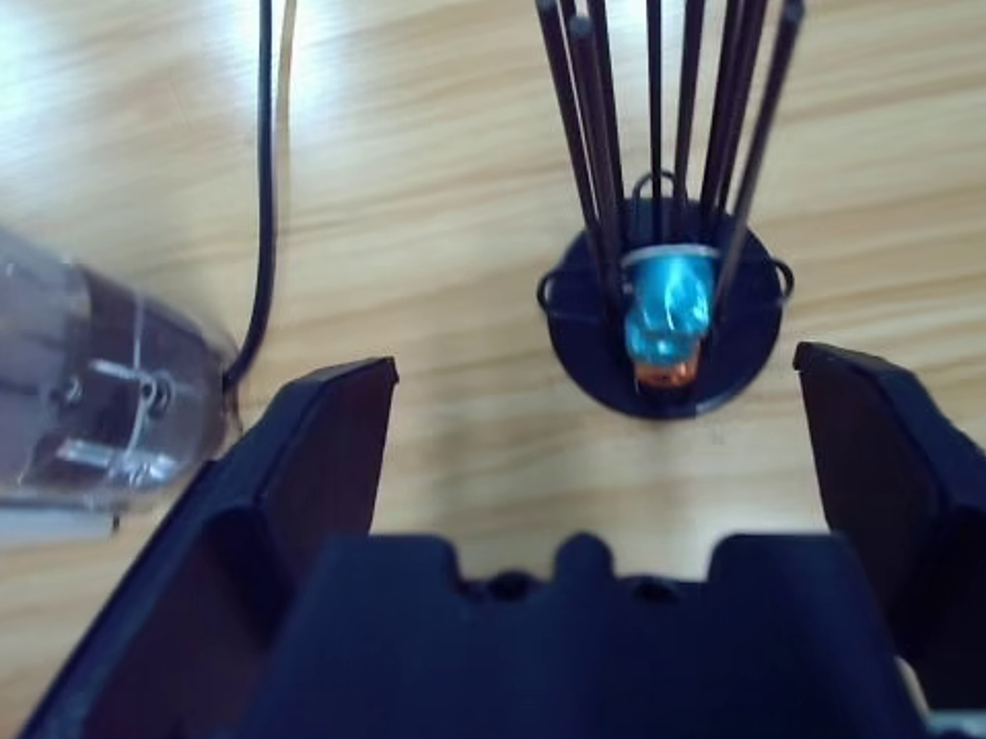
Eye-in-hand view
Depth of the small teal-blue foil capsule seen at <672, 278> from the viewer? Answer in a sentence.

The scene depth at the small teal-blue foil capsule seen at <672, 278> is 20.1cm.

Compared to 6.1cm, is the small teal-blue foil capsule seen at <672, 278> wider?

No

